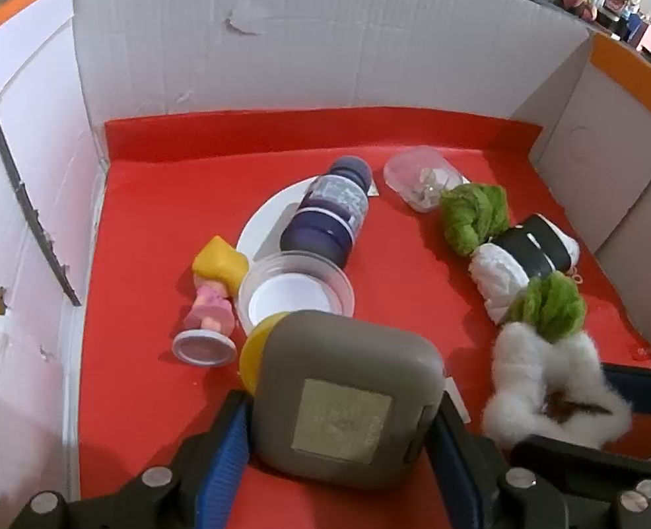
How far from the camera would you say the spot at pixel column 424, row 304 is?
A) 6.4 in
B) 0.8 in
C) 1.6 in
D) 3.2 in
A
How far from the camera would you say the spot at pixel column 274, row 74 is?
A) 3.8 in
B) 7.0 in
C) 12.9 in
B
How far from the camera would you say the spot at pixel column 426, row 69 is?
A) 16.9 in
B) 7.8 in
B
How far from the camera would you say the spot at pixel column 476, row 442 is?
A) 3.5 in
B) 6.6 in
A
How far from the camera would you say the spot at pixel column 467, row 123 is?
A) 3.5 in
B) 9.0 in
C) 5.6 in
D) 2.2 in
B
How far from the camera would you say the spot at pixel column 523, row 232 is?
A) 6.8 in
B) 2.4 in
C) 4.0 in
A
